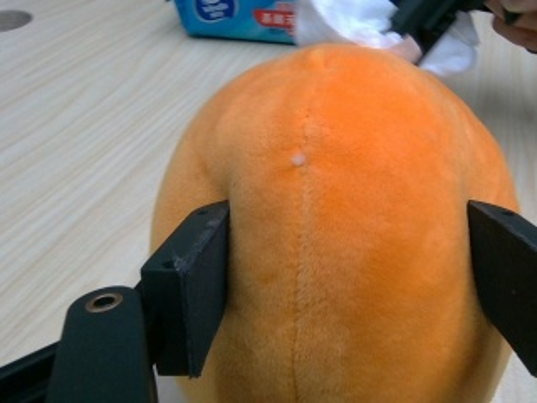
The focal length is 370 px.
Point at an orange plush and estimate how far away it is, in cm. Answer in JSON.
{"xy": [348, 155], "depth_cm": 7.5}
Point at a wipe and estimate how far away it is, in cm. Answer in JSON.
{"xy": [344, 20], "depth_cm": 14.4}
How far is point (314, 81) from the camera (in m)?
0.089
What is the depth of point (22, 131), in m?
0.223
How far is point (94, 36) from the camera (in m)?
0.309
